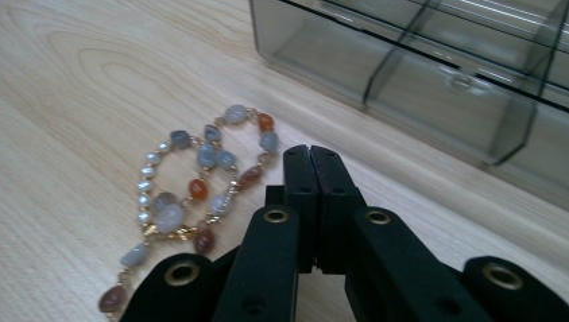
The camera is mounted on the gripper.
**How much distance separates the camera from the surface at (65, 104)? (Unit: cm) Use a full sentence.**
The distance between the lens and the surface at (65, 104) is 14.9 cm.

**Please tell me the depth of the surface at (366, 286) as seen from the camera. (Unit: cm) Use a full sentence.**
The camera depth at the surface at (366, 286) is 6.5 cm.

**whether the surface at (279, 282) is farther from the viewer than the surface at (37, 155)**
No

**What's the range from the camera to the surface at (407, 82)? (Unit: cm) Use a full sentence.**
Relative to the camera, the surface at (407, 82) sits at a depth of 15.2 cm.

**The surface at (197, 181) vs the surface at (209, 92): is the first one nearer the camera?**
Yes

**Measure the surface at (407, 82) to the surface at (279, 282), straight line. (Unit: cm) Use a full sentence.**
The surface at (407, 82) and the surface at (279, 282) are 13.5 cm apart.

